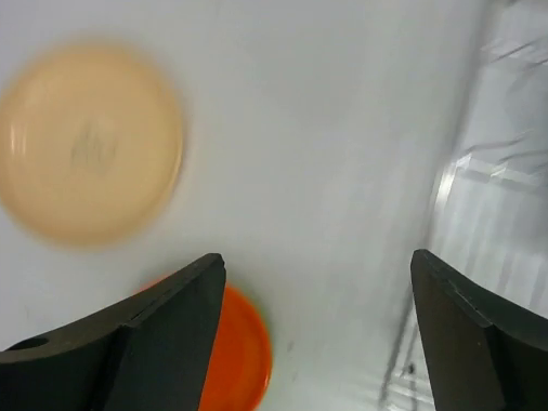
Should the camera swing left or right to carry the rack at (507, 227) away from the centre of the view?
left
To shove the pale yellow plate at (86, 133) toward the middle of the image, which side of it do you press on, right or left?
left
